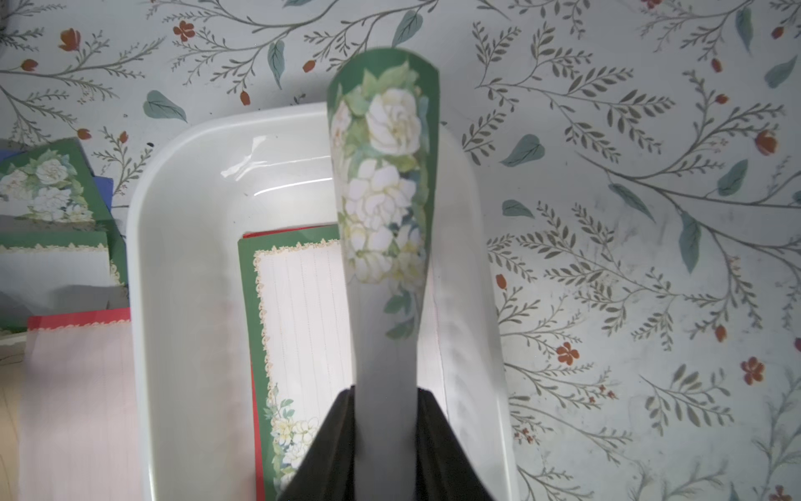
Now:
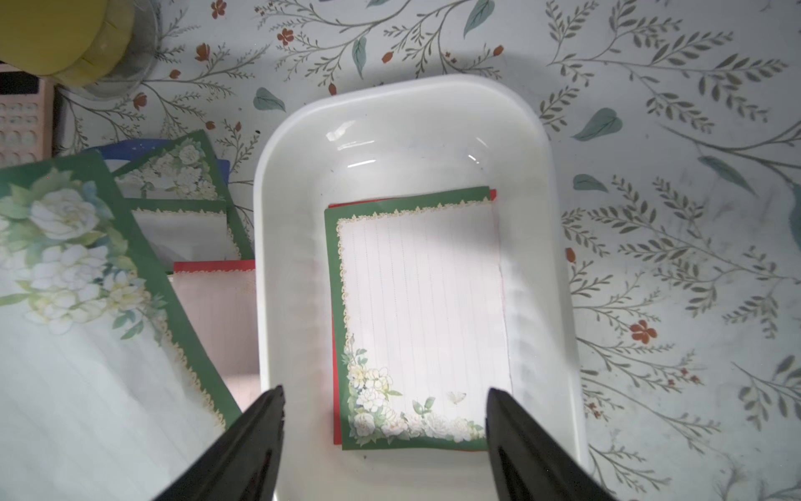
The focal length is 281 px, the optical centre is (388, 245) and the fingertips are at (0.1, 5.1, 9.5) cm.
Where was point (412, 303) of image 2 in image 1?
[343, 343]
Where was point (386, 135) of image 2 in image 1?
[308, 156]
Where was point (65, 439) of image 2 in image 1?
out of view
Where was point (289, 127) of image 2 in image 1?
[177, 150]
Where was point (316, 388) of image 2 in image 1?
[234, 451]
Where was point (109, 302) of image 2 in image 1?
out of view
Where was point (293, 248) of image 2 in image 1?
[196, 291]
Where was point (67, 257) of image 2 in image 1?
out of view
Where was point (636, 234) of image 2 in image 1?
[559, 258]
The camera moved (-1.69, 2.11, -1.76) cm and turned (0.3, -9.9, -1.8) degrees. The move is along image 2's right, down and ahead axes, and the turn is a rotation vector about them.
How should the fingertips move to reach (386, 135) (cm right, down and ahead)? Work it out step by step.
Same point in image 1: (308, 156)
Lens distortion: small
With the camera's turn undone = (308, 156) rotated by (-0.3, 9.9, 1.8) degrees = (361, 159)
Disparity in x = 361 − 386 = -25 px
Pixels from centre = 361 − 388 = -27 px
Depth = (focal length × move right − pixels from centre × move ahead) / disparity = (281 × (-1.69) − (-27) × (-1.76)) / (-25) = (-474.89 − 47.52) / (-25) = -522.41 / (-25) = 20.9 cm
Right of the camera ≈ -0.2 cm
Down from the camera ≈ -7.7 cm
From the fingertips = (right, down, depth) − fingertips = (-0.2, -7.7, 20.9) − (0.1, 5.1, 9.5) = (-0.3, -12.8, 11.4) cm
Would closing now pinch that exact spot? no
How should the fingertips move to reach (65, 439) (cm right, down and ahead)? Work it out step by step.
Same point in image 1: out of view, so can't triangulate
Depth ≈ 12.2 cm
Right of the camera ≈ -14.0 cm
Down from the camera ≈ 7.9 cm
From the fingertips = (right, down, depth) − fingertips = (-14.0, 7.9, 12.2) − (0.1, 5.1, 9.5) = (-14.1, 2.8, 2.7) cm
Would closing now pinch that exact spot? no
